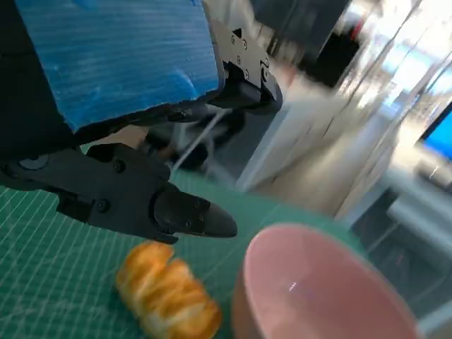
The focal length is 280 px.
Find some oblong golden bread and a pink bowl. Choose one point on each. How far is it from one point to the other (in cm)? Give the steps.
Oblong golden bread: pixel (168, 296), depth ≈ 24.3 cm
Pink bowl: pixel (318, 286), depth ≈ 33.1 cm
Offset across the image ≈ 16.4 cm
Depth offset = 33.1 − 24.3 = 8.8 cm
Total distance = √(offset across the image² + depth offset²) = √(16.4² + 8.8²) = 18.6 cm
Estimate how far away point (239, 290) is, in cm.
23.1
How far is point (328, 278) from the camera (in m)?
0.33
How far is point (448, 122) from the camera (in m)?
0.84
